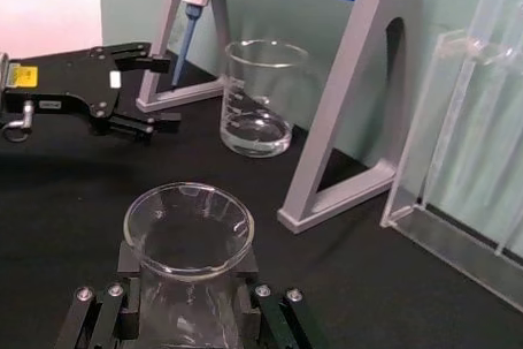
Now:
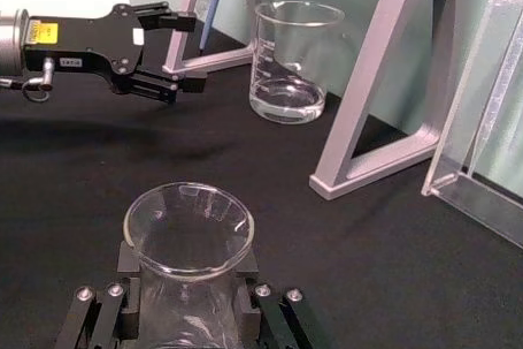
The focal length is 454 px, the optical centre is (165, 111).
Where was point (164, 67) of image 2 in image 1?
[138, 100]
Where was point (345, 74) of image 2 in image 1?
[310, 108]
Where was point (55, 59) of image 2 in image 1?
[35, 102]
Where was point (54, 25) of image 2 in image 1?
[34, 69]
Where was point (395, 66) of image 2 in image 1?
[355, 103]
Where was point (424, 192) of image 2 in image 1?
[383, 225]
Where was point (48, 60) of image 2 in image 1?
[28, 103]
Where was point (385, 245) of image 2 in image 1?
[348, 277]
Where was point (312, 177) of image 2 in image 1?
[279, 212]
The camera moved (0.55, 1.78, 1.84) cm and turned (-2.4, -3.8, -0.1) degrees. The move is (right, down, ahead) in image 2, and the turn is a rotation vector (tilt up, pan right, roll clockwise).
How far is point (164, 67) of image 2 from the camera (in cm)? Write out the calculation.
In image 1: (138, 100)
Lens distortion: small
Corrected for the turn = (138, 100) rotated by (2.4, 3.8, 0.1) degrees = (168, 81)
Parallax in y = 81 - 67 = 14 px
Pixels from centre = 81 - 111 = -30 px
Depth = (focal length * move down - pixels from centre * move ahead) / parallax = (454 * 1.78 - (-30) * 1.84) / 14 = (808.12 - (-55.2)) / 14 = 863.32 / 14 = 61.7 cm
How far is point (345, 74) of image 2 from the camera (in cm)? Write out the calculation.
In image 1: (310, 108)
Lens distortion: small
Corrected for the turn = (310, 108) rotated by (2.4, 3.8, 0.1) degrees = (344, 89)
Parallax in y = 89 - 74 = 15 px
Pixels from centre = 89 - 111 = -22 px
Depth = (focal length * move down - pixels from centre * move ahead) / parallax = (454 * 1.78 - (-22) * 1.84) / 15 = (808.12 - (-40.48)) / 15 = 848.6 / 15 = 56.6 cm
